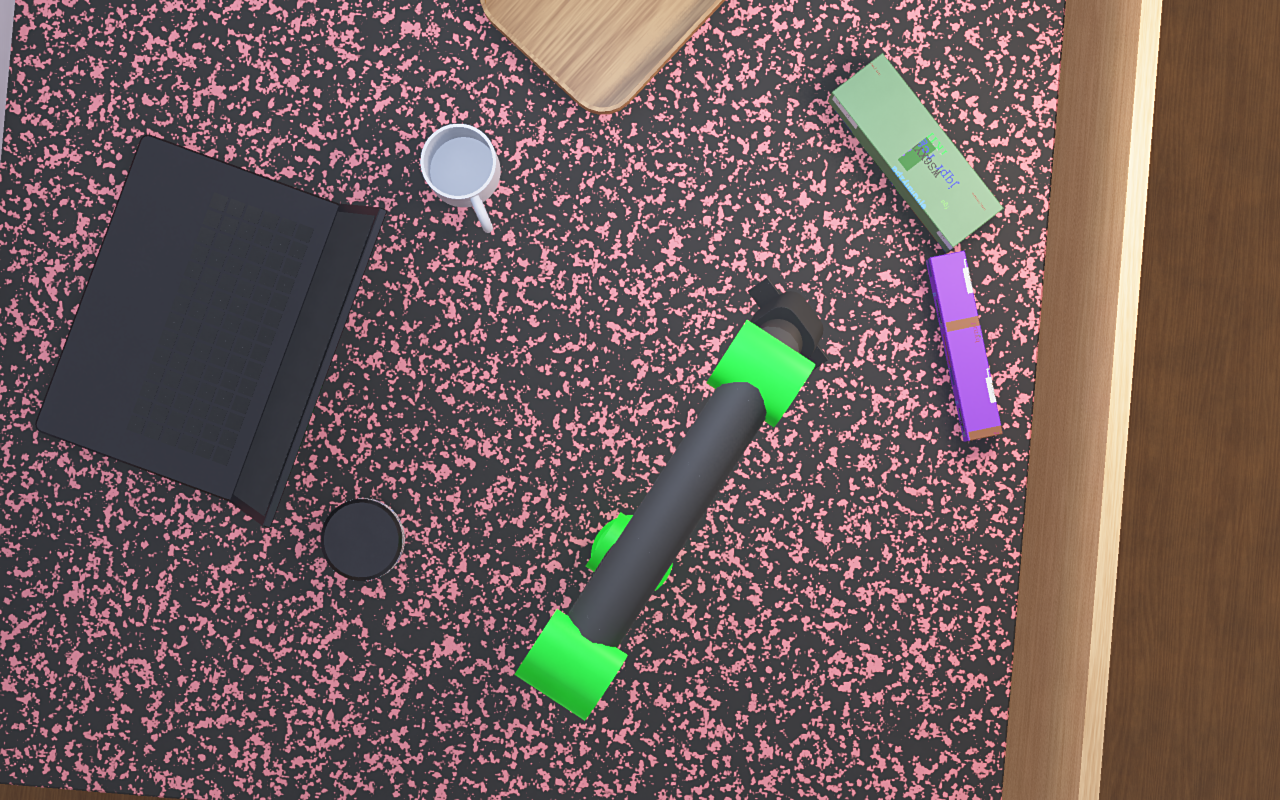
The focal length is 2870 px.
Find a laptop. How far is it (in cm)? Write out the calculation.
Pixel: (209, 325)
Edges: (153, 473), (263, 176)
Size in the image = sqrt((263 - 153)**2 + (473 - 176)**2) = 317 px
True size ~ 33.0 cm
Distance from the camera = focal length * true size / size in the image = 2870 * 33.0 / 317 = 298.8 cm
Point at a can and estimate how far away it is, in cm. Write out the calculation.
Pixel: (362, 539)
Edges: (321, 543), (404, 536)
Size in the image = sqrt((404 - 321)**2 + (543 - 536)**2) = 83 px
True size ~ 8.7 cm
Distance from the camera = focal length * true size / size in the image = 2870 * 8.7 / 83 = 300.8 cm
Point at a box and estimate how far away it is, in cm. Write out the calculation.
Pixel: (914, 153)
Edges: (853, 75), (974, 230)
Size in the image = sqrt((974 - 853)**2 + (230 - 75)**2) = 197 px
True size ~ 20.1 cm
Distance from the camera = focal length * true size / size in the image = 2870 * 20.1 / 197 = 292.8 cm
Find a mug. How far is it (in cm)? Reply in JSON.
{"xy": [462, 168], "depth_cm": 299.7}
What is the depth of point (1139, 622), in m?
3.731
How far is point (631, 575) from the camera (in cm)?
239.2
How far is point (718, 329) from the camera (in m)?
2.996
